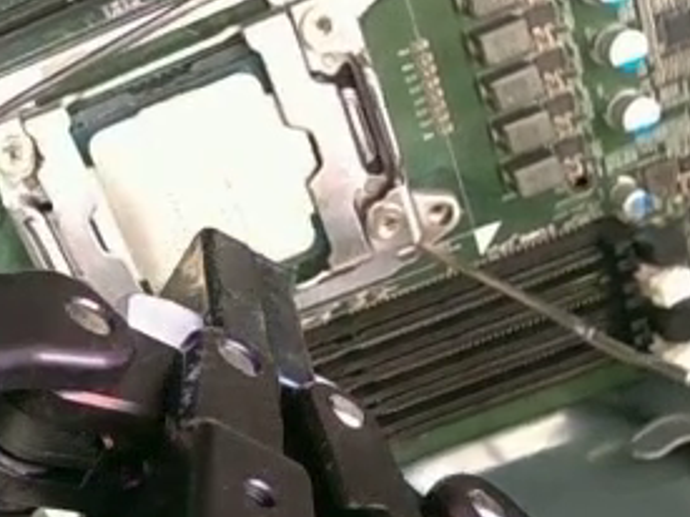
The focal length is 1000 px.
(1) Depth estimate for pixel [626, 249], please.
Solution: About 235 millimetres from the camera.
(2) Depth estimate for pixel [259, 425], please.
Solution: About 111 millimetres from the camera.
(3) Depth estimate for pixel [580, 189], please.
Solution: About 243 millimetres from the camera.
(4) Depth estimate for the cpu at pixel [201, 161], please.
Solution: About 213 millimetres from the camera.
